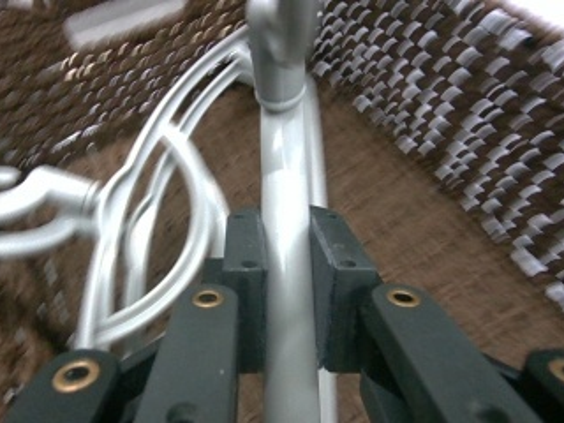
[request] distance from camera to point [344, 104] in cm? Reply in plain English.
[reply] 29.9 cm, roughly.
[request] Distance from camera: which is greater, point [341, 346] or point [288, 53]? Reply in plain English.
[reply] Point [288, 53] sits farther back.
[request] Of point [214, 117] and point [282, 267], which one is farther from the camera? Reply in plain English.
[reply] Point [214, 117] lies farther out.
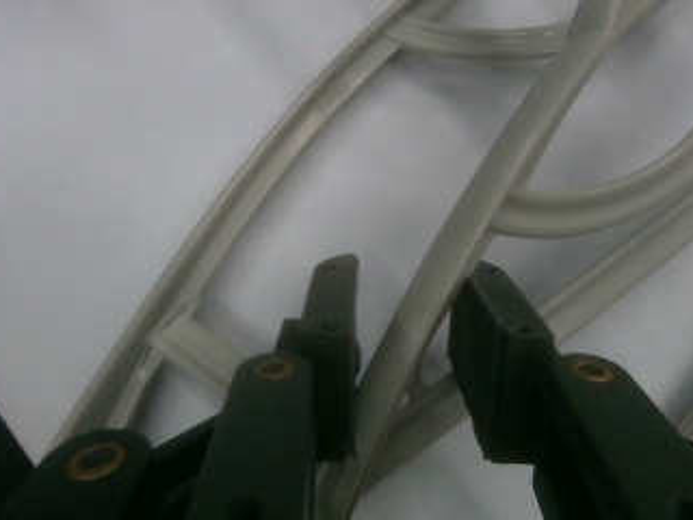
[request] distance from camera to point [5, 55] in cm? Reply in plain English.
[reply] 13.9 cm, roughly.
